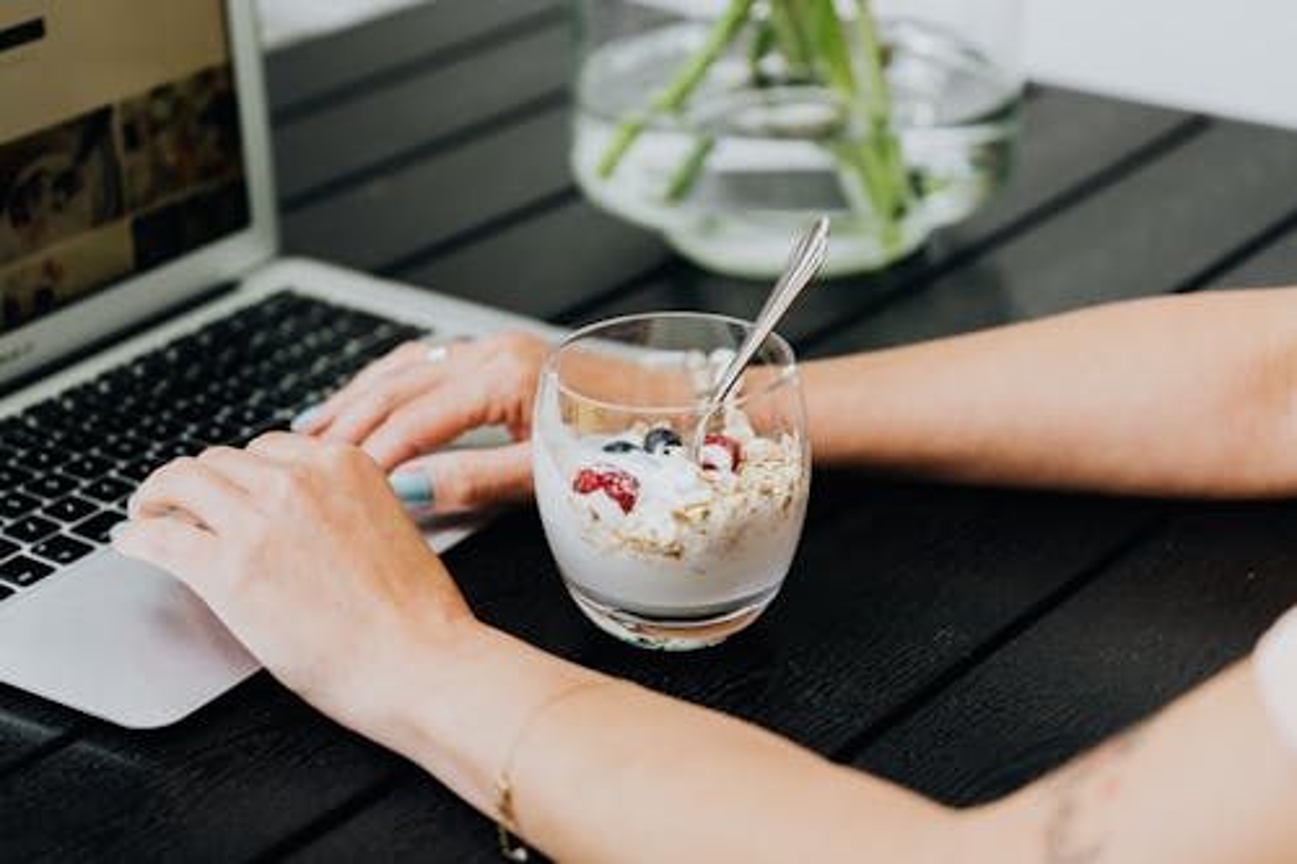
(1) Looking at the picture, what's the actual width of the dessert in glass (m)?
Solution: approx. 0.076 m
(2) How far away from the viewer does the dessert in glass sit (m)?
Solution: approx. 0.889 m
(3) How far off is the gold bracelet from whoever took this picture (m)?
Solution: approx. 0.836 m
